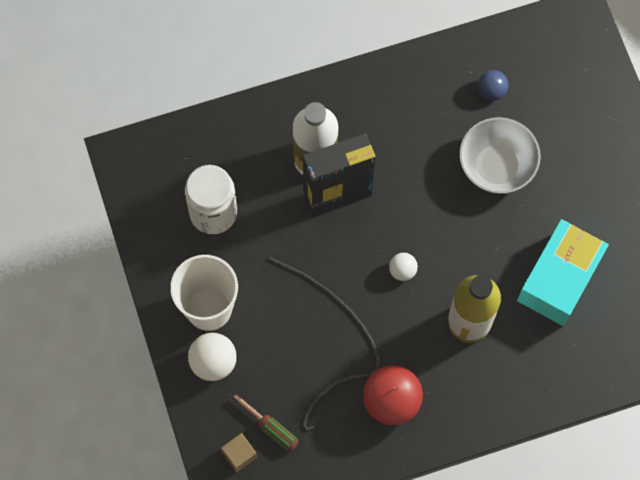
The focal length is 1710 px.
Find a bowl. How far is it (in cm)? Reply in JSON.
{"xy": [500, 155], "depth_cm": 250.6}
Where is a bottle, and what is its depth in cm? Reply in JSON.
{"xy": [473, 308], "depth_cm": 228.9}
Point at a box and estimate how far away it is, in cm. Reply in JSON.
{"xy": [562, 272], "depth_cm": 239.1}
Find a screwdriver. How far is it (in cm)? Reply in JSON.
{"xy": [271, 427], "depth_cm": 236.4}
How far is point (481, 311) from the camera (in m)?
2.291
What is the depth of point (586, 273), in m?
2.391
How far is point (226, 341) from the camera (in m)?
2.368
